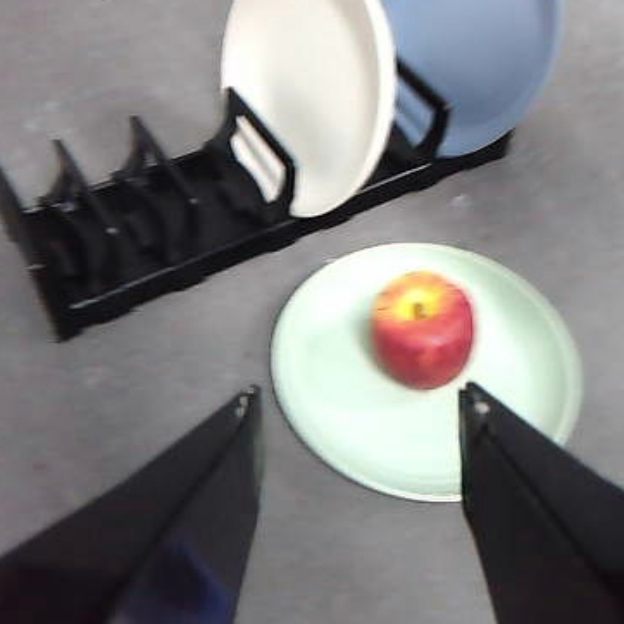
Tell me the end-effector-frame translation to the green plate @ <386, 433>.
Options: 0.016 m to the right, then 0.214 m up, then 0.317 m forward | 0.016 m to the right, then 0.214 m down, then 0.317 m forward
0.016 m to the right, then 0.214 m down, then 0.317 m forward
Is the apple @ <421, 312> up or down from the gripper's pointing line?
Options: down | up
down
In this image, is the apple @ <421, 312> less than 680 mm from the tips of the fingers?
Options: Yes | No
Yes
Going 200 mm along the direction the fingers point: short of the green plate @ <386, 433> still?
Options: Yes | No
Yes
